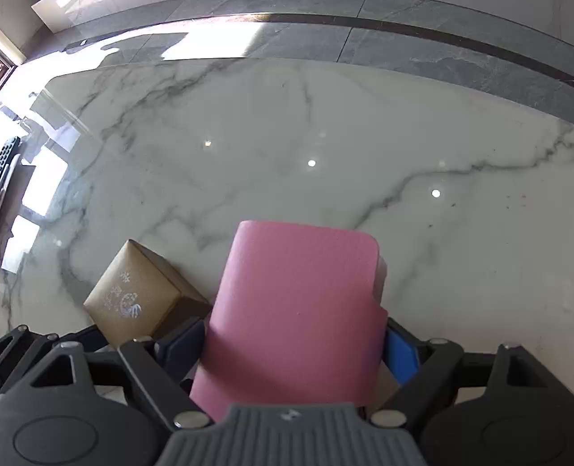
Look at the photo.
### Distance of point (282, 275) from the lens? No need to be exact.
12 centimeters

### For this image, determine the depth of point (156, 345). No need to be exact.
9 centimeters

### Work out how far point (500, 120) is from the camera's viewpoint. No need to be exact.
22 centimeters

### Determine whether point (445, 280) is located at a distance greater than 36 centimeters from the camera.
No

